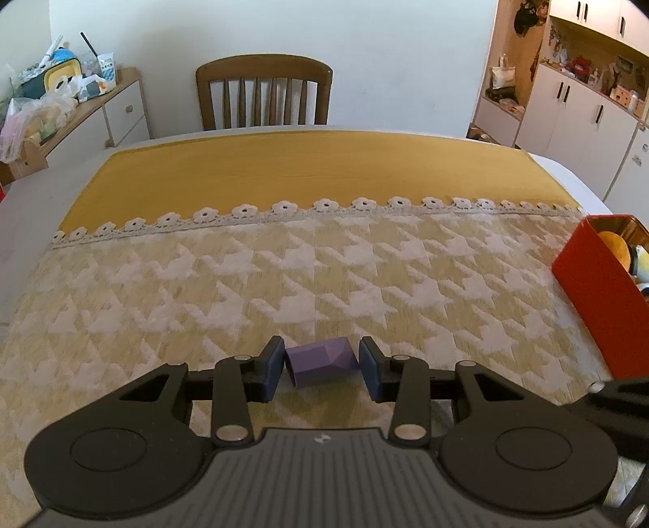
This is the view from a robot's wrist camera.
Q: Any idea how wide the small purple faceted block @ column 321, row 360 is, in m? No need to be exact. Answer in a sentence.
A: Width-wise, the small purple faceted block @ column 321, row 360 comes in at 0.02 m.
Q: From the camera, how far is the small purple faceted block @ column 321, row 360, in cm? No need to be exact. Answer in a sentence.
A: The distance between the lens and the small purple faceted block @ column 321, row 360 is 13 cm.
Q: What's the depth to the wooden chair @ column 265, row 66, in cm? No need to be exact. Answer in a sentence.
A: Looking through the camera, the wooden chair @ column 265, row 66 is about 75 cm away.
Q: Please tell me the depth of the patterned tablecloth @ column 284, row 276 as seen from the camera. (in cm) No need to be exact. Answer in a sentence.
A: In this image, the depth of the patterned tablecloth @ column 284, row 276 is roughly 21 cm.
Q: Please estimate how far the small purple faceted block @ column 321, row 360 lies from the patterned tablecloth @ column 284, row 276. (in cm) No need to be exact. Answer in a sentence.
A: The direct distance between the small purple faceted block @ column 321, row 360 and the patterned tablecloth @ column 284, row 276 works out to 8 cm.
